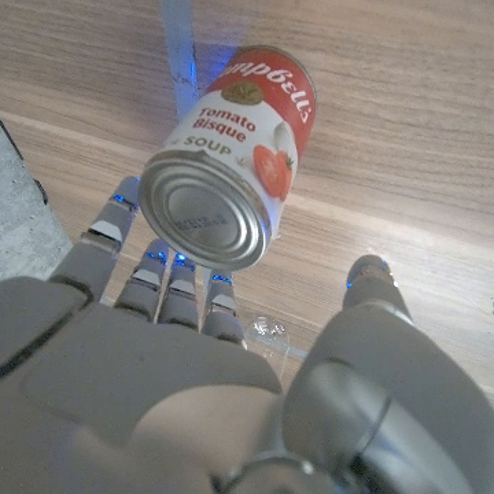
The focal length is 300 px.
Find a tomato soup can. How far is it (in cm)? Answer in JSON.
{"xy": [220, 172], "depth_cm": 11.5}
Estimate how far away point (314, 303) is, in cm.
33.8
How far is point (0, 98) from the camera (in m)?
0.282
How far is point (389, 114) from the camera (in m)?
0.178
